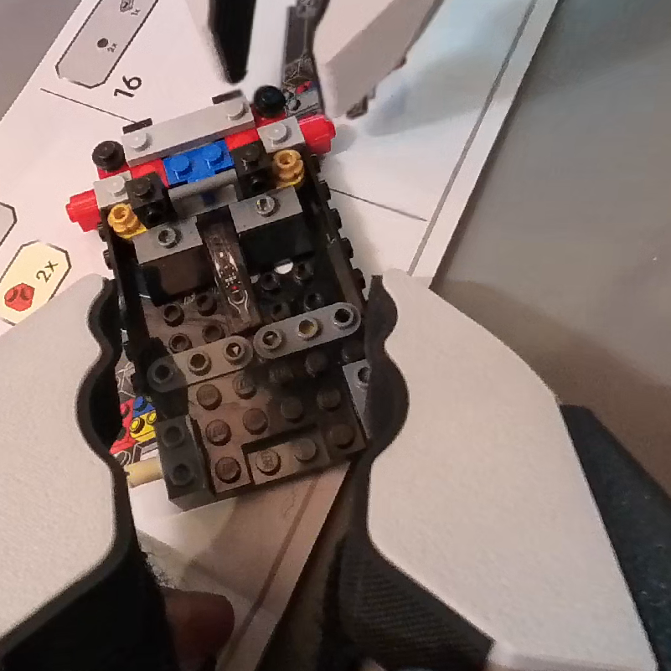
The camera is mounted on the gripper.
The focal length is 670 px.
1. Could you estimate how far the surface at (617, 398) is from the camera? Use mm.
Looks like 152 mm.
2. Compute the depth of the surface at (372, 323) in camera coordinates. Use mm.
I'd say 128 mm.
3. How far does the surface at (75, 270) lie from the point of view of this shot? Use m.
0.163 m or so.
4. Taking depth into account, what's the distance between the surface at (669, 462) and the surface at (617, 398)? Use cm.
Close to 1.5 cm.
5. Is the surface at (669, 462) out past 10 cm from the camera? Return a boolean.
true
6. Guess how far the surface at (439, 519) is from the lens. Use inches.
It's about 3.1 in away.
